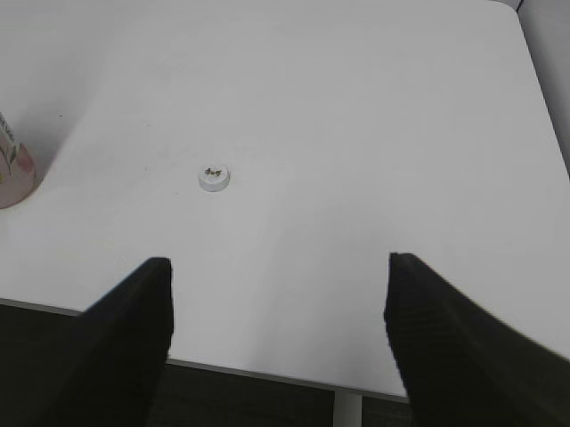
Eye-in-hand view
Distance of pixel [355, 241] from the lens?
Around 391 millimetres.
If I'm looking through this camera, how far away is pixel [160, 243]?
Around 380 millimetres.
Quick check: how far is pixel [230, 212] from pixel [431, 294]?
Around 319 millimetres.
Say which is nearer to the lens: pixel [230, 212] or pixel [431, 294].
Pixel [431, 294].
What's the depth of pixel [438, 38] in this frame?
Around 573 millimetres.
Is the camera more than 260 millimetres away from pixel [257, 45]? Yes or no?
Yes.
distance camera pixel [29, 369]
Around 69 millimetres.
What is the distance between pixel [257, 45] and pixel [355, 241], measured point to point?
Around 293 millimetres.
